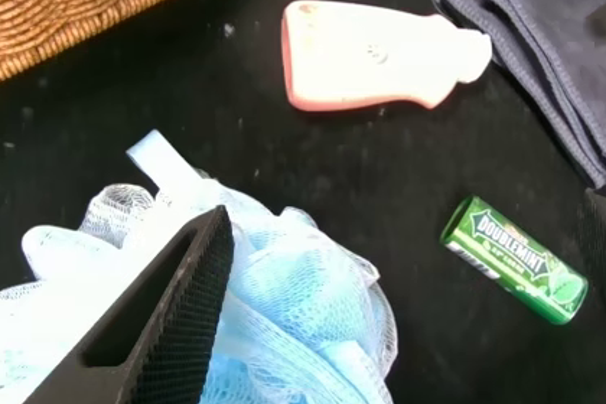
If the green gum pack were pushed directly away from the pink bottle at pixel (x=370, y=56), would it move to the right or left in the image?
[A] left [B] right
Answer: [B]
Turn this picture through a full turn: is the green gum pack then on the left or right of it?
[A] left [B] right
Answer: [B]
